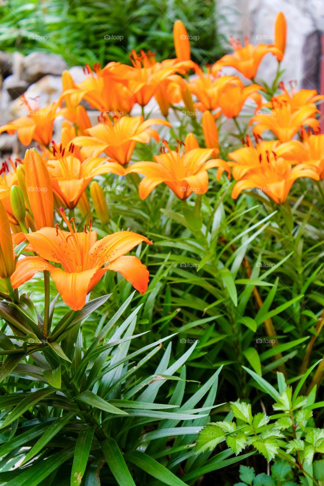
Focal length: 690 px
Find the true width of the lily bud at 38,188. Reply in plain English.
0.9in
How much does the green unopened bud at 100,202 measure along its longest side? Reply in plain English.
I'd put the green unopened bud at 100,202 at 2.4in.
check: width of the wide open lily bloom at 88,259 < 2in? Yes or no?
no
